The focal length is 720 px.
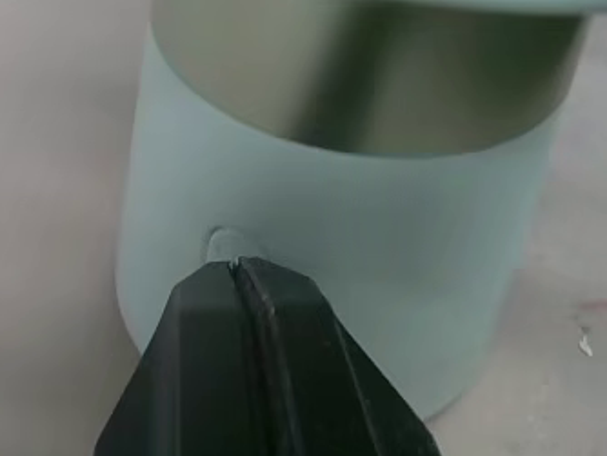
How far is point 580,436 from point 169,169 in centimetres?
8.9

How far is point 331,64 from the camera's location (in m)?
0.088

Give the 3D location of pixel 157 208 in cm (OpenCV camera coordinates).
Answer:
(-2.3, -0.3, 11.2)

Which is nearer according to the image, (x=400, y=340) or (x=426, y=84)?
(x=426, y=84)

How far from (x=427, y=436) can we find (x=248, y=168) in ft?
0.147

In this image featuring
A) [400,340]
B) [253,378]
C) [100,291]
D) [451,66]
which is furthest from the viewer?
[100,291]

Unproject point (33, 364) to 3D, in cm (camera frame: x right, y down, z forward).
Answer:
(-5.0, 2.5, 12.7)

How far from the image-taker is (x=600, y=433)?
138 millimetres

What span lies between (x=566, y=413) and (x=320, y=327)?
0.253 feet

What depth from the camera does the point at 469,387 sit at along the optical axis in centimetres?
14.0

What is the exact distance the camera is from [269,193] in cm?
9.8

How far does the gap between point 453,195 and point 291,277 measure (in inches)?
0.98

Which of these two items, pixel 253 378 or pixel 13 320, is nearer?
pixel 253 378

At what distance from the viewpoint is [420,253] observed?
0.341 feet

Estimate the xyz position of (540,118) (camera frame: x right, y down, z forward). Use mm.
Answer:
(32, -15, 104)

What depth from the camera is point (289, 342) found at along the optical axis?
0.249 ft

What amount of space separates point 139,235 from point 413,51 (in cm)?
5.7

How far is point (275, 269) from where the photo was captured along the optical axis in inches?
3.80

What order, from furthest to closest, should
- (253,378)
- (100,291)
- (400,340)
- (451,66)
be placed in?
(100,291)
(400,340)
(451,66)
(253,378)

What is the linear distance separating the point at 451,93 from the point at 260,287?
0.034m

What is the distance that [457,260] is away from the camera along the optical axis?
0.108 m

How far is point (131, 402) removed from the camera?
0.220 feet

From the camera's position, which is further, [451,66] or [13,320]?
[13,320]
